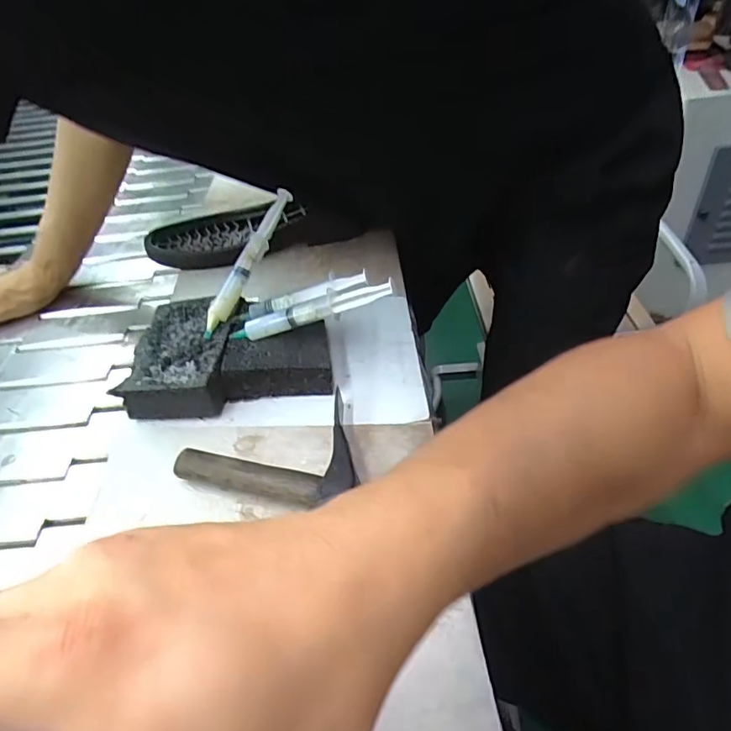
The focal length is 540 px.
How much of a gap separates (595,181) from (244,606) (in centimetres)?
52.9

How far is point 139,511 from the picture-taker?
41.3cm

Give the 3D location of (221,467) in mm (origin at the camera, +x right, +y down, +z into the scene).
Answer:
(-100, 71, 377)

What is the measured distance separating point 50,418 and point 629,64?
2.179 ft

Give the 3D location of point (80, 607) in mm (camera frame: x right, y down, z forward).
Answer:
(-68, 58, 129)

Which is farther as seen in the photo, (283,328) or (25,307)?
(25,307)

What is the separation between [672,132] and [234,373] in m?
0.467

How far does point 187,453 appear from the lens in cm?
38.8

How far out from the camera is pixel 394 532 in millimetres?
169

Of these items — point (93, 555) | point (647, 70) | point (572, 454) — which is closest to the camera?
point (93, 555)

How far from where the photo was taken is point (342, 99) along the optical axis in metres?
0.348

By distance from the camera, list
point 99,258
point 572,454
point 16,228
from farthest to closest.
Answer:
point 16,228
point 99,258
point 572,454

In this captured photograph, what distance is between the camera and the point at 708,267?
1.382 m

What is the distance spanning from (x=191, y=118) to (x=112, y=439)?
28.9 centimetres

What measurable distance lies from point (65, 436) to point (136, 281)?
0.286m

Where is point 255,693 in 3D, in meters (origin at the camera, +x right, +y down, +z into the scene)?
(-0.026, 0.078, 0.129)

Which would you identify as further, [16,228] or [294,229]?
[16,228]

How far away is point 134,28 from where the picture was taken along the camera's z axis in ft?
1.218

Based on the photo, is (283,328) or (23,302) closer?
(283,328)

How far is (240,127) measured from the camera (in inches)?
17.06

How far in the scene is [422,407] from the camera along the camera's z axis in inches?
16.97

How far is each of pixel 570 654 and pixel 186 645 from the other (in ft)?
1.409

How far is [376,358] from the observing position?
1.571ft
